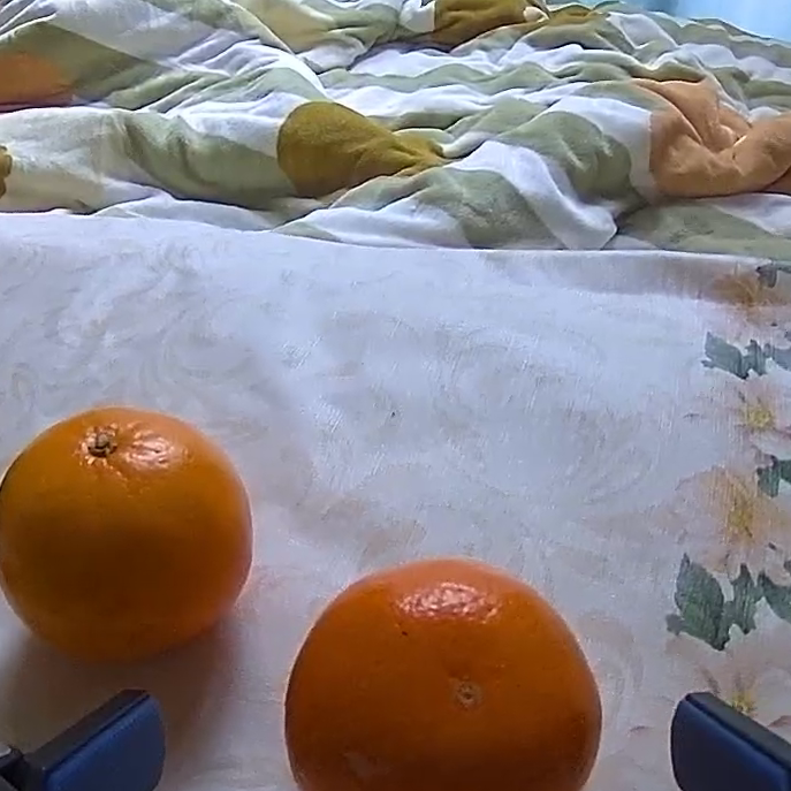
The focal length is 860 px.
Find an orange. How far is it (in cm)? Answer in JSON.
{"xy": [442, 715], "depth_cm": 12.7}
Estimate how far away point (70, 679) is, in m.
0.181
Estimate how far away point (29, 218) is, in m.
0.338
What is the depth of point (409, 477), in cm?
21.9
